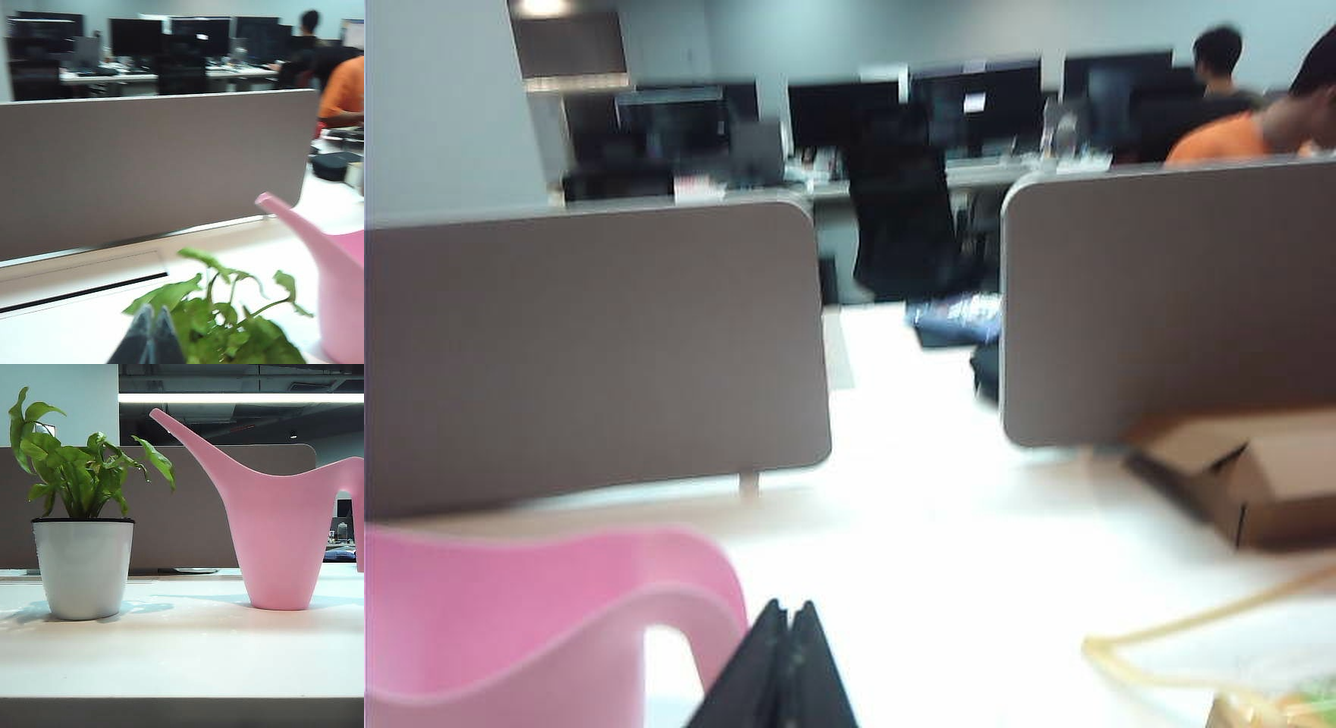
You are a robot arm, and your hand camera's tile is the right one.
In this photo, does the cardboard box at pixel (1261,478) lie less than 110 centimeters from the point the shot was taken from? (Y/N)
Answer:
Y.
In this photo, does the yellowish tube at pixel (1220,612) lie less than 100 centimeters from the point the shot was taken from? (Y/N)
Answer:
Y.
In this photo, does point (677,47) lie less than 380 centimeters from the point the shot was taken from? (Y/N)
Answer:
N.
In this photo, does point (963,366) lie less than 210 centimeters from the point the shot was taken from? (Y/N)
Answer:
Y.
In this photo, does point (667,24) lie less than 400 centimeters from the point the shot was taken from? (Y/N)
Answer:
N.
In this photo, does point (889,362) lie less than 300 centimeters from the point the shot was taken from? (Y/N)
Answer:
Y.
